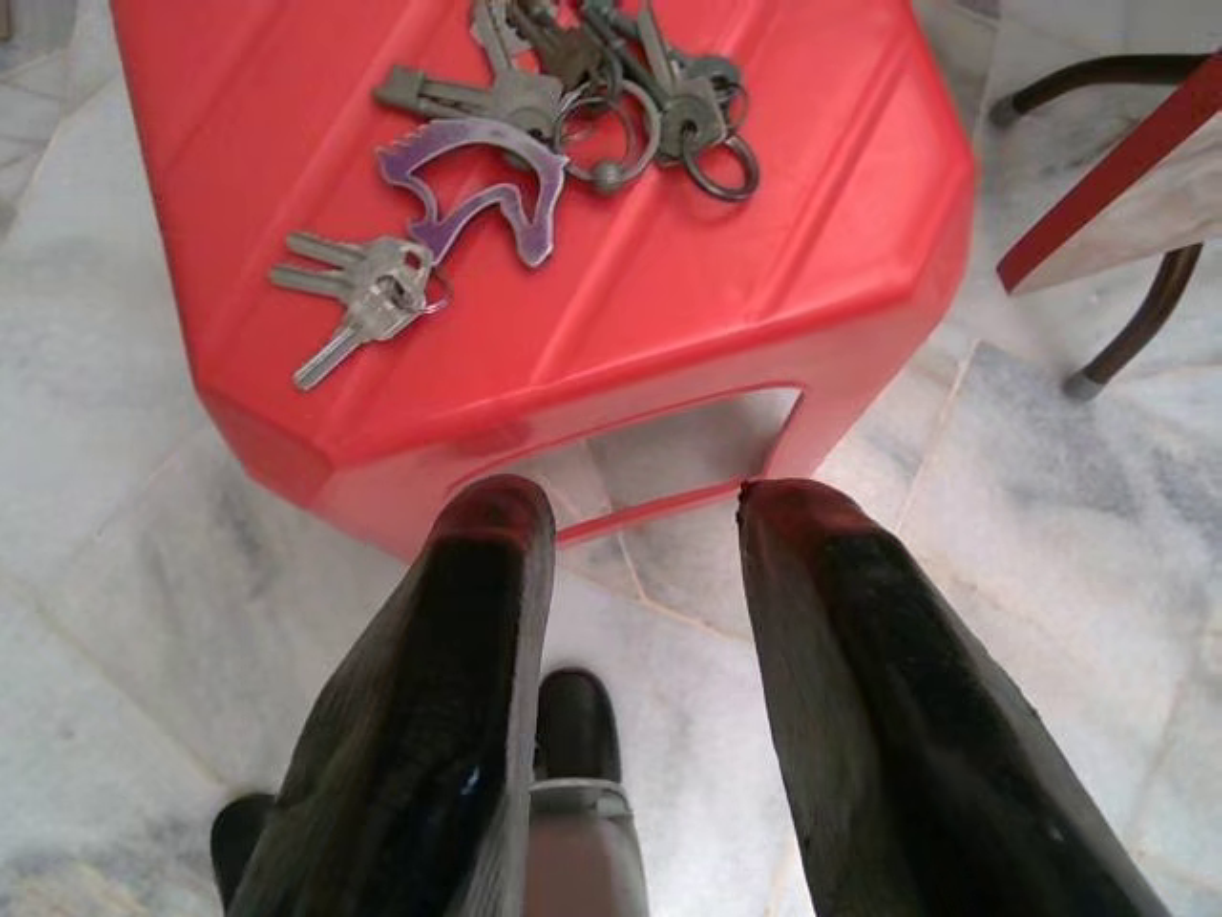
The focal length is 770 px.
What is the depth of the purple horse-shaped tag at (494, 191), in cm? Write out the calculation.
True size ~ 4.7 cm
Endpoints: (408, 188), (560, 194)
Size in the image = sqrt((560 - 408)**2 + (194 - 188)**2) = 152 px
Distance = focal length * true size / size in the image = 770 * 4.7 / 152 = 23.8 cm
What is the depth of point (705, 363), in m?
0.24
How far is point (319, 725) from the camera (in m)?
0.06
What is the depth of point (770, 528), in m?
0.09
